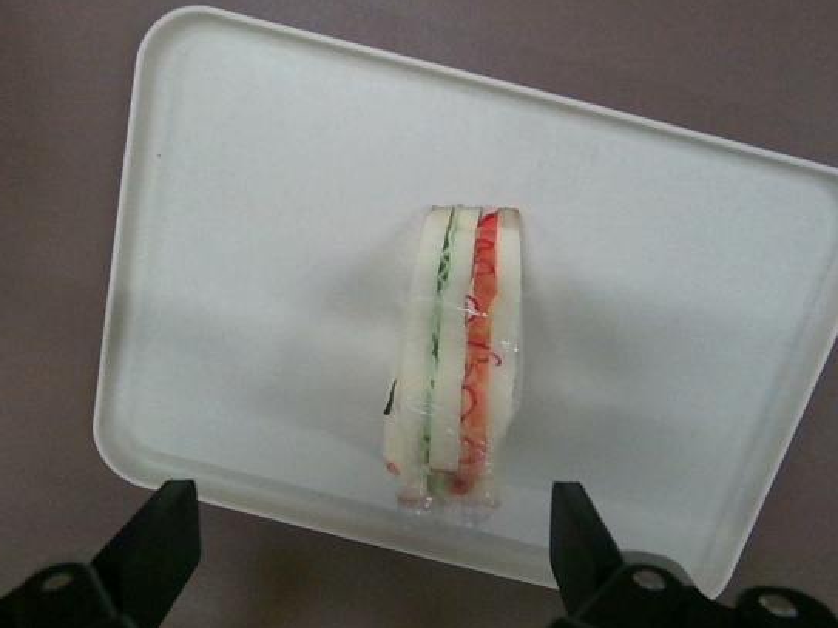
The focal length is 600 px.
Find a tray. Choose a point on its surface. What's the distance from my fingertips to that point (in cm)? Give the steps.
Where the fingertips would meet: pixel (379, 489), depth ≈ 16.3 cm
Tray: pixel (236, 168), depth ≈ 31.5 cm
Ahead = object depth - fingertip depth = 31.5 - 16.3 = 15.2 cm
Right of the fingertips ≈ -8.7 cm
Down from the fingertips ≈ -12.1 cm
Distance = sqrt(ahead^2 + right^2 + down^2) = sqrt(15.2^2 + (-8.7)^2 + (-12.1)^2) = 21.3 cm
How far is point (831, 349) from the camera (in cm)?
31.7
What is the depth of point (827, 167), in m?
0.295
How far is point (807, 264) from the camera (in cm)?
30.9
